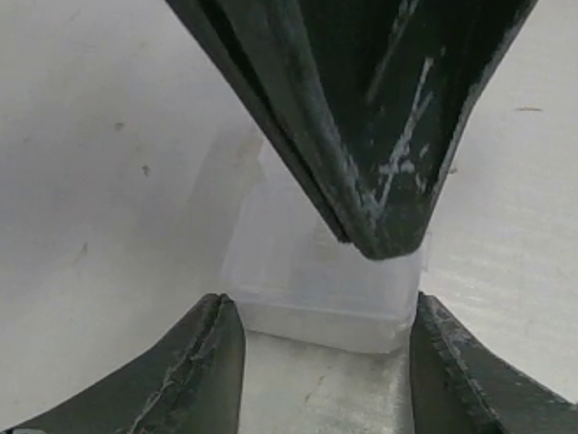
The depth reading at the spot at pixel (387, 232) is 11cm.
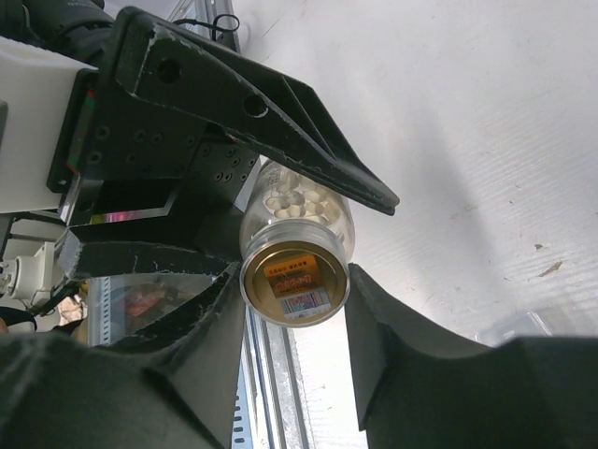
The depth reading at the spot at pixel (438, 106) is 30cm.
